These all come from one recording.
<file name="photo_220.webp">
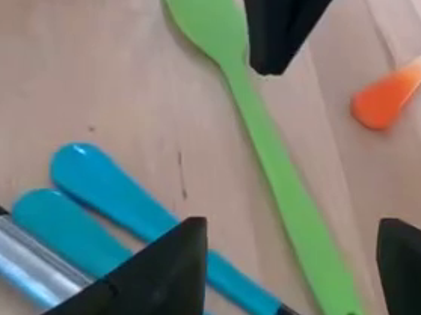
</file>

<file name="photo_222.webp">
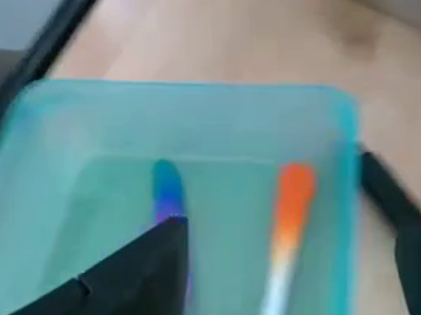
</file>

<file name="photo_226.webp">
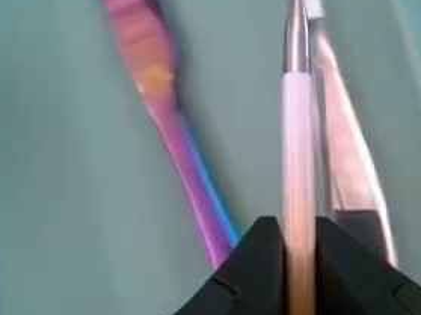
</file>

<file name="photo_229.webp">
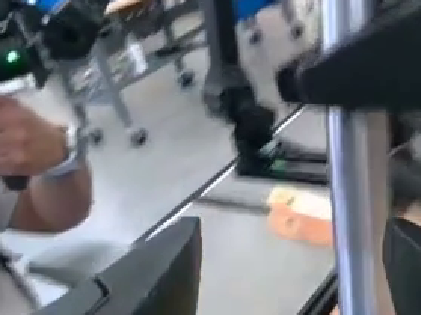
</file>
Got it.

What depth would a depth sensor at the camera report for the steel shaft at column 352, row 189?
12.7 centimeters.
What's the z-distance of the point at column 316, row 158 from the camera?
71.5 centimeters.
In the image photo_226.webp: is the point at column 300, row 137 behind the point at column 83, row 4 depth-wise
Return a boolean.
False
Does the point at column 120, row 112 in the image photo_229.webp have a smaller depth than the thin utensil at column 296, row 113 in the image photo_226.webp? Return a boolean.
False
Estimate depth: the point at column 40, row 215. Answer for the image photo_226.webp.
18.1 centimeters.
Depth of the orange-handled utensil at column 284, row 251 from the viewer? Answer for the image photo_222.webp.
27.1 centimeters.
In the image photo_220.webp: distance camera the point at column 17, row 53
21.8 centimeters.
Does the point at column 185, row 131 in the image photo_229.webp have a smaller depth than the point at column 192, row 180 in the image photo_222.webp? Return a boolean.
False
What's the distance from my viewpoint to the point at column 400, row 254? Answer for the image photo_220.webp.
9.0 centimeters.
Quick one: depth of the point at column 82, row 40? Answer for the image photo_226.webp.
19.2 centimeters.
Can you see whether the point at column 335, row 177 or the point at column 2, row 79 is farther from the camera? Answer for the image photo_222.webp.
The point at column 2, row 79.
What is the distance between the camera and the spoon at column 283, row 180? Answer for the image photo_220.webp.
20.9 centimeters.
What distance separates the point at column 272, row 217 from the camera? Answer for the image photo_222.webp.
28.6 centimeters.
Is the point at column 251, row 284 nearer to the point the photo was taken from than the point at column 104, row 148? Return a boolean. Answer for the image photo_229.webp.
True
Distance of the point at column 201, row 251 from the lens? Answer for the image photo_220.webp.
9.6 centimeters.
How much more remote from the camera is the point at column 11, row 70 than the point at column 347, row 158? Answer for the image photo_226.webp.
4.6 centimeters.
